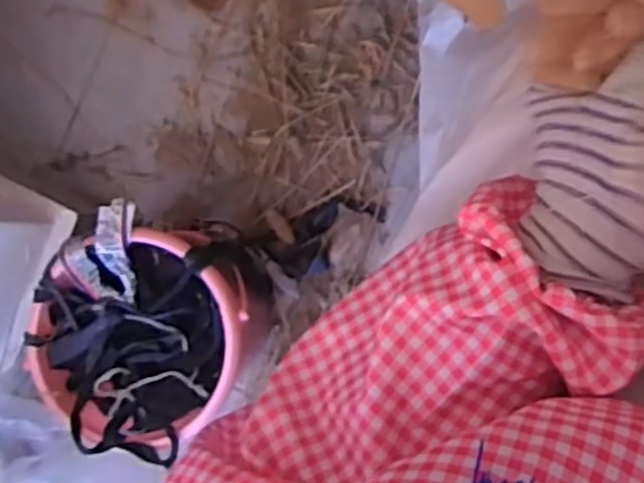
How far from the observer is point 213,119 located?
978 mm

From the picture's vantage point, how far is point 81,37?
1.028m

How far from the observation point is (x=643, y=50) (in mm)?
295

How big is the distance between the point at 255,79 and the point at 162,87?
0.410 ft

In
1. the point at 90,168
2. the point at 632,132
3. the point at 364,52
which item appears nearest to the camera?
the point at 632,132

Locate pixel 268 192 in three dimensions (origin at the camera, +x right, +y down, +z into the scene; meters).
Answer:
(-0.063, -0.061, 0.949)

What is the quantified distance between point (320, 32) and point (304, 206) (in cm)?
21.5

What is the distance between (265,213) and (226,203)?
0.077 metres

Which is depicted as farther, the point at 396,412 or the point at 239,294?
the point at 239,294

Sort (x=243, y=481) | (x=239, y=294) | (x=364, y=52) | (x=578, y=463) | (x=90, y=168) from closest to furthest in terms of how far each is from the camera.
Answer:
(x=578, y=463)
(x=243, y=481)
(x=239, y=294)
(x=364, y=52)
(x=90, y=168)

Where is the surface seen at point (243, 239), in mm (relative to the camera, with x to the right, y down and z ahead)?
(-94, -3, 955)

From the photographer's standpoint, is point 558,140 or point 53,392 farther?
point 53,392

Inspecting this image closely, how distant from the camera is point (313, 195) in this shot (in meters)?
0.939

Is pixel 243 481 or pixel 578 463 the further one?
pixel 243 481

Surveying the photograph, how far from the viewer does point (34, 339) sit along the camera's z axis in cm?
82.3

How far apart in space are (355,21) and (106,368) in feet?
1.610

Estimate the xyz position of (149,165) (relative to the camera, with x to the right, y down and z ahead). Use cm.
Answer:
(-21.5, -9.7, 99.6)

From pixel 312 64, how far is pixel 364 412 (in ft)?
2.187

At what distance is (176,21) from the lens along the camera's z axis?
0.981 metres

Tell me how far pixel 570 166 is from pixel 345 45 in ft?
2.152

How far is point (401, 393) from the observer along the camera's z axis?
33.9 cm

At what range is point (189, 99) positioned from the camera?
982mm

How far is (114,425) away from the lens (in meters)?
0.794
